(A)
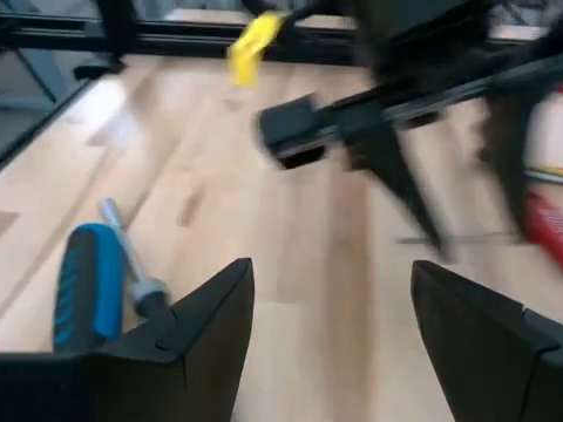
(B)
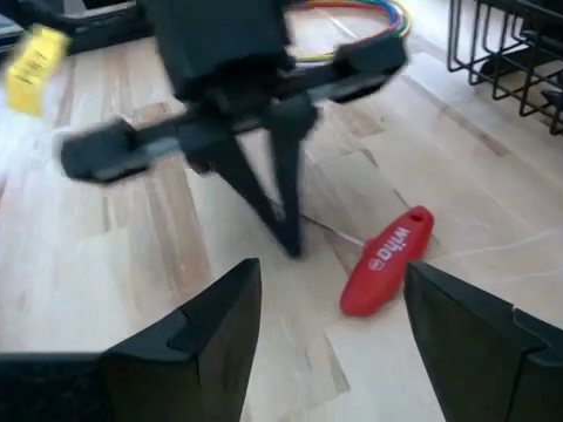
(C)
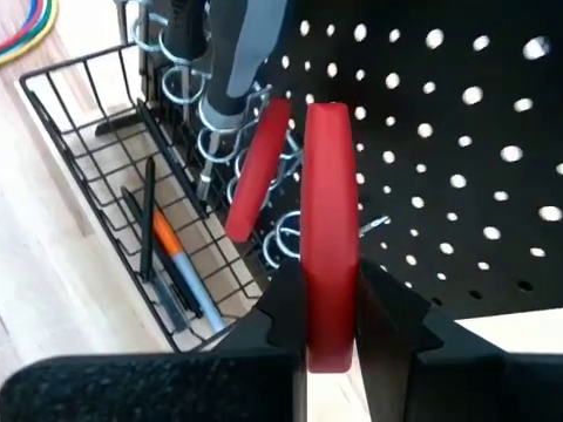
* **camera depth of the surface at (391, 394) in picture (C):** 7.2cm.
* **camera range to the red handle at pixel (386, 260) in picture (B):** 19.1cm.
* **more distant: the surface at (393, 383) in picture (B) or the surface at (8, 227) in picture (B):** The surface at (8, 227) in picture (B).
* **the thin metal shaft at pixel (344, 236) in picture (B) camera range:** 22.3cm.
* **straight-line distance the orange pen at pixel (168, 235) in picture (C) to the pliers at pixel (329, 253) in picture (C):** 29.1cm.
